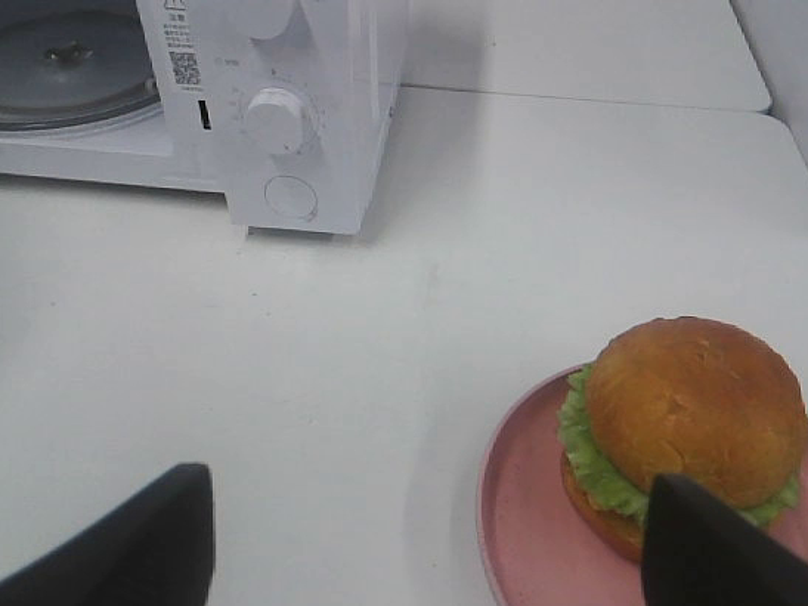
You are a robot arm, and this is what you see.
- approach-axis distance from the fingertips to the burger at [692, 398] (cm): 17.9
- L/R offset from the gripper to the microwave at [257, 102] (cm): 9.8 to the left
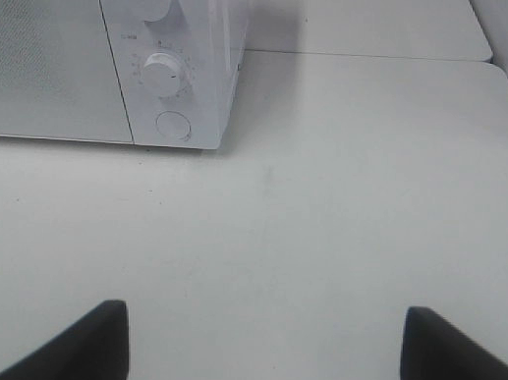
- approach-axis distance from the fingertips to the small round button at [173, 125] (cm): 39.3
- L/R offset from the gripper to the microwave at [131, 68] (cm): 12.0 to the left
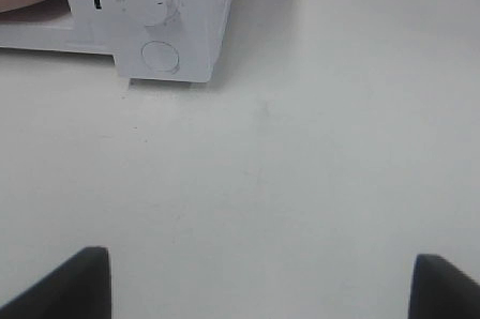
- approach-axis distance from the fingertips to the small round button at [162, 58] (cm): 39.4
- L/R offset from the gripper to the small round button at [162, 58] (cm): 8.8 to the left
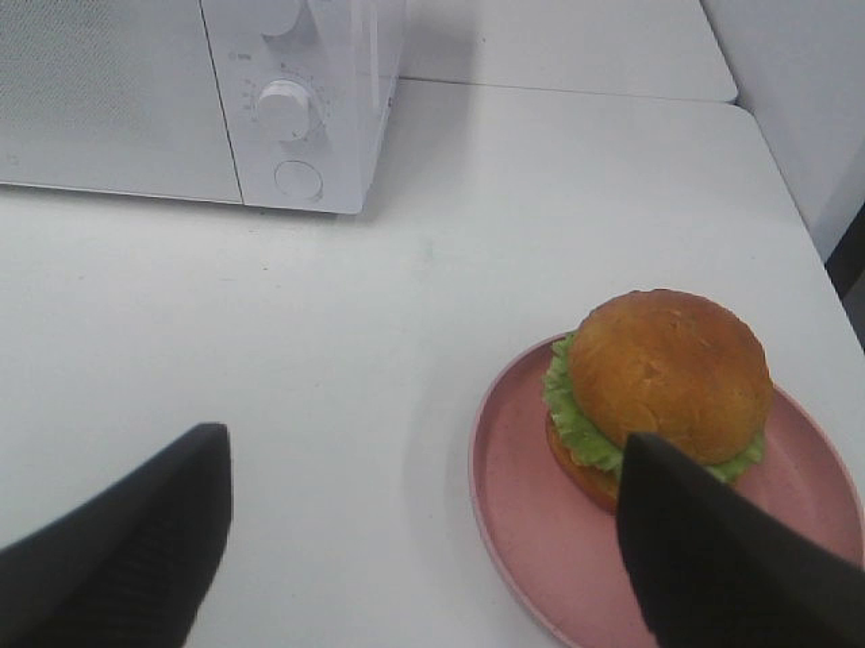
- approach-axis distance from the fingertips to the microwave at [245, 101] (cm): 36.8
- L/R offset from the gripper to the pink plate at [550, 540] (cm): 6.4 to the right
